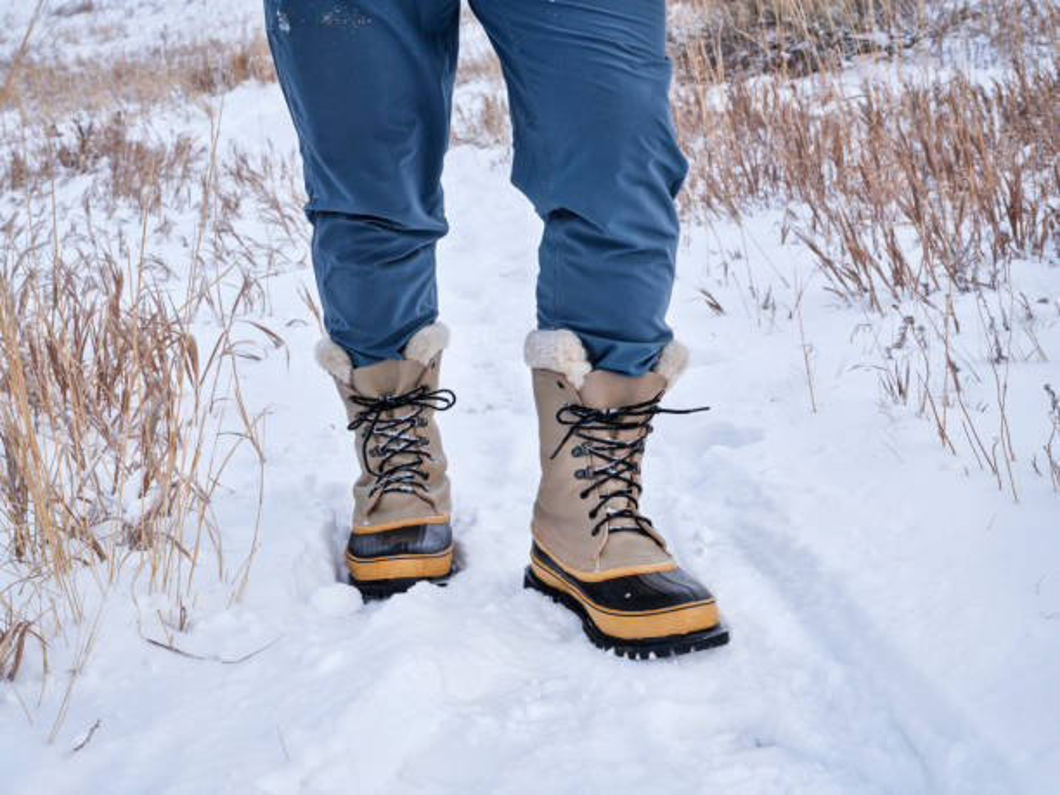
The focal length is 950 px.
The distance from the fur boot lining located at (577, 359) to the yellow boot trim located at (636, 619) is twenty-four centimetres.
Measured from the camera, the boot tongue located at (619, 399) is eighty-eight centimetres away.
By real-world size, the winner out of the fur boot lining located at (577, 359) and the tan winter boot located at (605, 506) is the tan winter boot.
